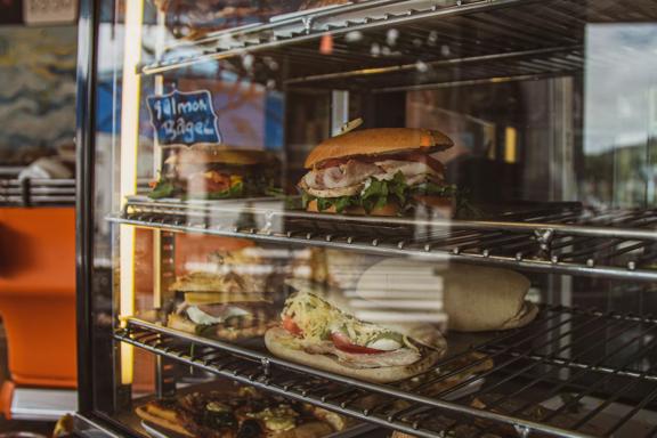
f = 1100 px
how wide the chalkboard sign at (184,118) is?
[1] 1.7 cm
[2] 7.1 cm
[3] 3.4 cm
2

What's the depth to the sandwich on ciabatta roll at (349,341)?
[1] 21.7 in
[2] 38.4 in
2

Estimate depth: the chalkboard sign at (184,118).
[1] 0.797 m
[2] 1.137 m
2

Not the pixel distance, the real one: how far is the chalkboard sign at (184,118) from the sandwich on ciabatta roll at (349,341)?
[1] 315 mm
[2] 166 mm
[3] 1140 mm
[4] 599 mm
1

